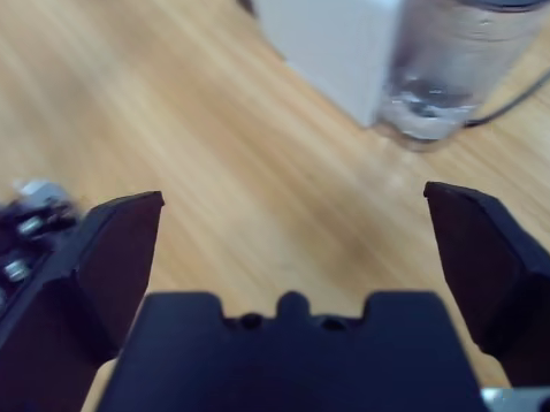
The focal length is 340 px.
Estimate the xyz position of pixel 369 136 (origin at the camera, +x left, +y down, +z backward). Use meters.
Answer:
(-0.095, -0.070, -0.340)

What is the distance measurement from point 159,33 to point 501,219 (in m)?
0.450

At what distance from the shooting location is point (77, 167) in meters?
0.379

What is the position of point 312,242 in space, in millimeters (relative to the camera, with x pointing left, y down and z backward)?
(-35, 34, -314)

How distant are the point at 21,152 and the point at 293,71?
319 millimetres

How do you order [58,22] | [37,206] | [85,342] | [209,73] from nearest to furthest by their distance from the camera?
[85,342] → [37,206] → [209,73] → [58,22]

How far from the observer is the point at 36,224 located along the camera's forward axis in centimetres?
32.1

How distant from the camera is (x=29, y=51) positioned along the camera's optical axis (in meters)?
0.450

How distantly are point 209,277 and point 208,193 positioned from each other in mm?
84

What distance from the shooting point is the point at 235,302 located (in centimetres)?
30.6

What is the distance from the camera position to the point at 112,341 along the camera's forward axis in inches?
3.38

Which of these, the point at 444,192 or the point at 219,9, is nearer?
the point at 444,192

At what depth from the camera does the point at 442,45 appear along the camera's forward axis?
0.209 m

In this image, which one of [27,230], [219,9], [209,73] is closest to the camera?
[27,230]

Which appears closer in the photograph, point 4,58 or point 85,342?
point 85,342

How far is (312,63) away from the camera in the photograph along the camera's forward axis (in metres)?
0.338

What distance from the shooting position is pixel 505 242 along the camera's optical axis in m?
0.075

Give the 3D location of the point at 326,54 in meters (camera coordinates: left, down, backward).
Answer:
(-0.046, -0.135, -0.305)

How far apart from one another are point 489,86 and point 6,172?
481 millimetres

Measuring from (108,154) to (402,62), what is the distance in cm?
30.6

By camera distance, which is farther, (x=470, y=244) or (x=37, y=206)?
(x=37, y=206)

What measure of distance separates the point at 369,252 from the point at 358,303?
0.150 feet

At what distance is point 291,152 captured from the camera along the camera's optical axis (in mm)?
347
